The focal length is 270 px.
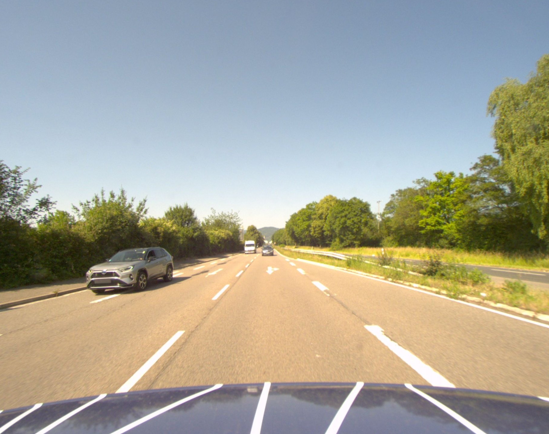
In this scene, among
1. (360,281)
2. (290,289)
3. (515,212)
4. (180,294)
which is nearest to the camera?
(180,294)

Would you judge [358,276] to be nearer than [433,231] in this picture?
Yes

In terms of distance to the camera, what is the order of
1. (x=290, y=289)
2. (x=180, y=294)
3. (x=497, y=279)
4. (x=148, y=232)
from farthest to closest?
(x=148, y=232) > (x=497, y=279) > (x=290, y=289) > (x=180, y=294)

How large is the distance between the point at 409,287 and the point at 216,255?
3398cm

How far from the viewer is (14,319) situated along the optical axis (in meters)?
6.97

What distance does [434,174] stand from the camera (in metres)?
43.7

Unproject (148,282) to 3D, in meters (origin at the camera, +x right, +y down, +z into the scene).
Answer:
(-4.99, 2.59, 10.48)

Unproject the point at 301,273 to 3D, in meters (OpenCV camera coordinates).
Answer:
(1.56, 3.28, 15.50)

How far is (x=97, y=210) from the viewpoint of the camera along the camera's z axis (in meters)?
16.5

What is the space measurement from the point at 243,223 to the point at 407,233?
32.8 meters

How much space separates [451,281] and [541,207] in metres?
14.1

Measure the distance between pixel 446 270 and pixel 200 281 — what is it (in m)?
10.3

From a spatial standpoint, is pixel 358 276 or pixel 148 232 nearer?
pixel 358 276

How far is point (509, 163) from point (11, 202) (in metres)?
27.2

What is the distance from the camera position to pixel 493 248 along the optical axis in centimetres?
3345

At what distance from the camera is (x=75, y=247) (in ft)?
47.8

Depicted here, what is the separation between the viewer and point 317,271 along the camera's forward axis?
1621cm

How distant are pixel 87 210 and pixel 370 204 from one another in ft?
179

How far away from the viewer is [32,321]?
658cm

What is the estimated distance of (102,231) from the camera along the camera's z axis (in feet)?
54.2

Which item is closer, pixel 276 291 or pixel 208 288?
pixel 276 291

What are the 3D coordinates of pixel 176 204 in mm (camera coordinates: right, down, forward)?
(-12014, -1469, 33574)

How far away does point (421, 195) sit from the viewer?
48847 millimetres
